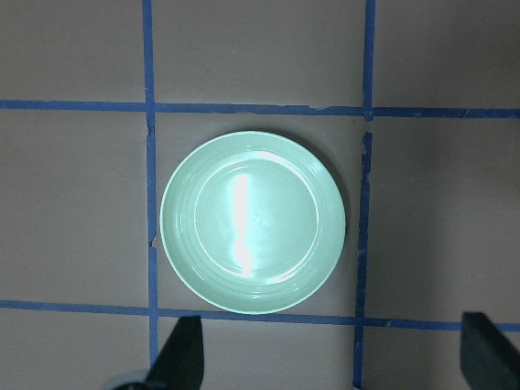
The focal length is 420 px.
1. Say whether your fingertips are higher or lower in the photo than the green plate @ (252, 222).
lower
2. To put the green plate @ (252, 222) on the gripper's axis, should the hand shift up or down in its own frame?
down
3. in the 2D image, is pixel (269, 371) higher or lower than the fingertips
lower
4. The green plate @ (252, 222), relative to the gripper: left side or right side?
left
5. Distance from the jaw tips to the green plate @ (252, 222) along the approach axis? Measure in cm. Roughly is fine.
32
